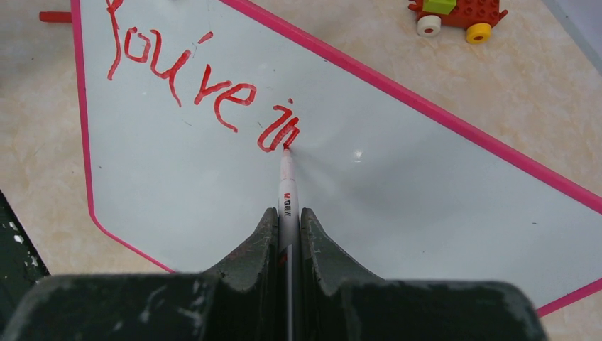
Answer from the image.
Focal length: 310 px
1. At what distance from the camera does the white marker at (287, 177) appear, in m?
0.162
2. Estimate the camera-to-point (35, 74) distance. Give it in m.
0.370
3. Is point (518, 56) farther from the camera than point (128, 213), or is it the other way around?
point (518, 56)
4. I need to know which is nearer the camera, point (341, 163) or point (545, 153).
point (341, 163)
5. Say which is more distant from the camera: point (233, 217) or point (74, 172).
point (74, 172)
